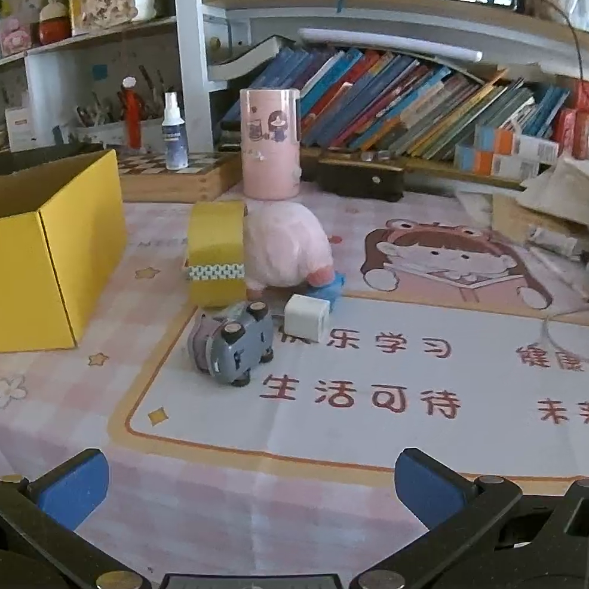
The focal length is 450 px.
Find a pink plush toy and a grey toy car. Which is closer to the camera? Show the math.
Pink plush toy: pixel (284, 248), depth ≈ 32.9 cm
Grey toy car: pixel (233, 347), depth ≈ 28.1 cm
Comparison: 28.1 < 32.9
Closer to the camera: grey toy car
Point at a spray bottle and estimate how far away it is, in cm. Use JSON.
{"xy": [174, 135], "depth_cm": 58.1}
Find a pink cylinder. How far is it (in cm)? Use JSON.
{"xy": [269, 144], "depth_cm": 56.5}
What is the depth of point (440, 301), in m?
0.378
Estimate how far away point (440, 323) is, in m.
0.349
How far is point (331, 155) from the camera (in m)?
0.616
